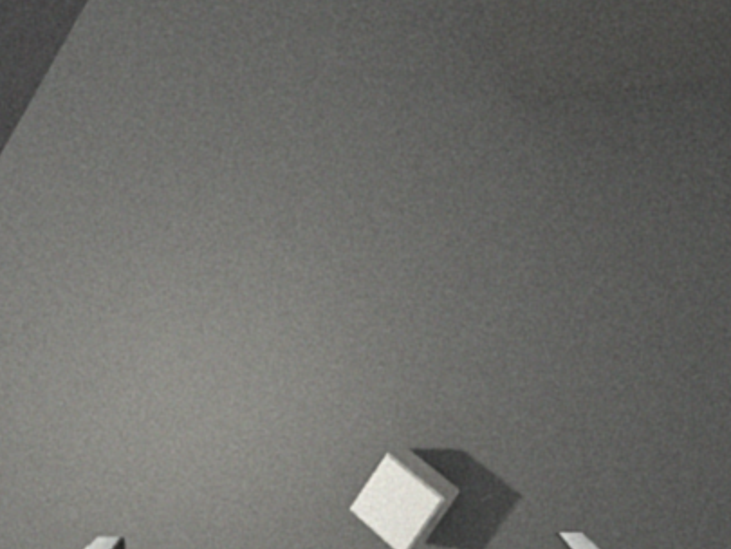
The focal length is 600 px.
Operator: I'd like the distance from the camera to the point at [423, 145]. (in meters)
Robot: Around 0.259 m.
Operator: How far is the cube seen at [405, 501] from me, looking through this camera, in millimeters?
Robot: Around 206 mm.
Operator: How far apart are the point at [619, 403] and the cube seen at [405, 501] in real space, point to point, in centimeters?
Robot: Around 8.3 cm.
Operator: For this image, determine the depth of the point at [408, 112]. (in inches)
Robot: Around 10.4 in.
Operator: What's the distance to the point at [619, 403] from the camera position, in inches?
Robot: Around 8.3 in.
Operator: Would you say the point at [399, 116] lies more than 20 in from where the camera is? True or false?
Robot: False.
